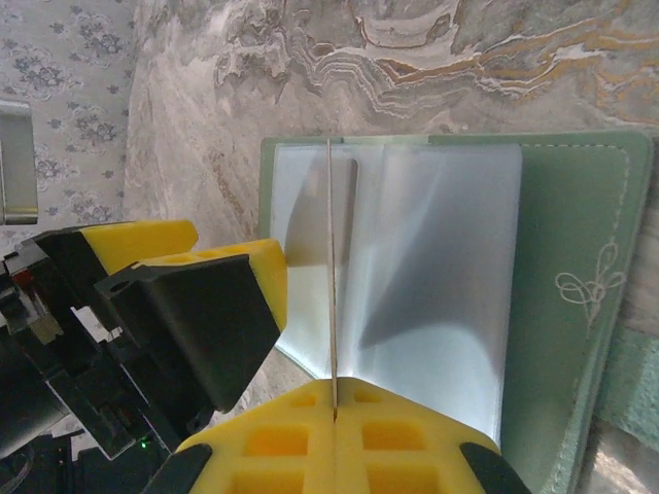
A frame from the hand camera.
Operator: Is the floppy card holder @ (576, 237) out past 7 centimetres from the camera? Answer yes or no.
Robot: Yes
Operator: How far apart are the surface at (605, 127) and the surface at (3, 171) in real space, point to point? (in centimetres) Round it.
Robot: 18
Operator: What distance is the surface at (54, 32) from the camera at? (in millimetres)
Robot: 493
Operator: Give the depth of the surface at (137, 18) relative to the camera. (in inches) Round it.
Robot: 19
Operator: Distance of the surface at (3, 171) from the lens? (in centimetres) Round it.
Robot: 13
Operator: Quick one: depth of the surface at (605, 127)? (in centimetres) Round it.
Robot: 9
